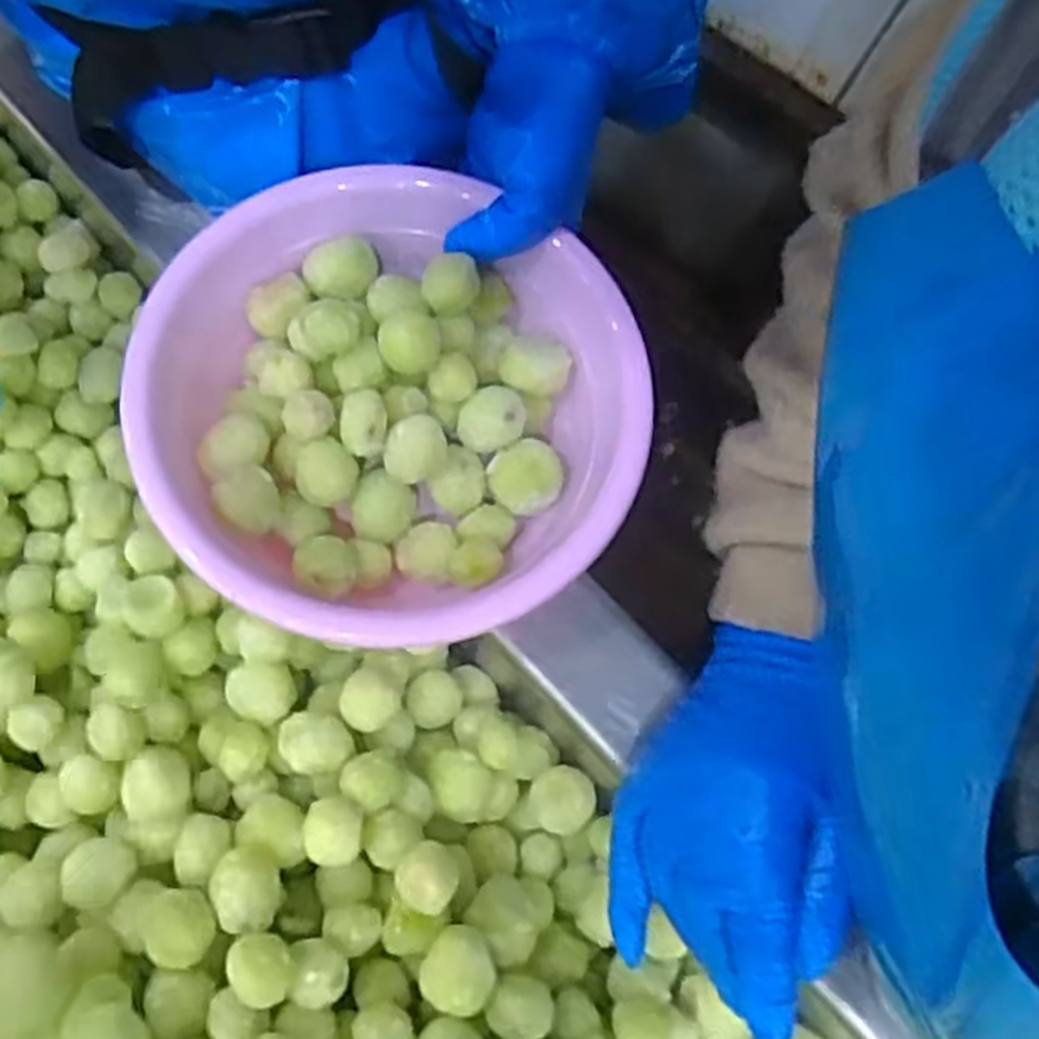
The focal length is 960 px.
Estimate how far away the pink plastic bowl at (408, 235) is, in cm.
41.9
